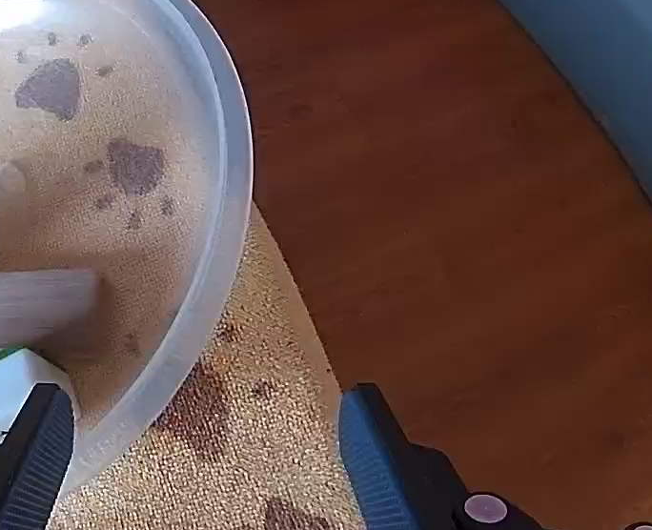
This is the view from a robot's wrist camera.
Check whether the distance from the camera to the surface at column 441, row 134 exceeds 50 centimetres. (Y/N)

Y

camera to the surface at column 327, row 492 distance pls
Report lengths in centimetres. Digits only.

16.7

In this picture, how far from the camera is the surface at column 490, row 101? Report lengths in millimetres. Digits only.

1032

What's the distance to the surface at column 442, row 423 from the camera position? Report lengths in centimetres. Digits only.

85.3

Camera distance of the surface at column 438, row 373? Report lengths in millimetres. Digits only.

879

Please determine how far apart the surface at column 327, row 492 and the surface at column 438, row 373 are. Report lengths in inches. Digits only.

29.1

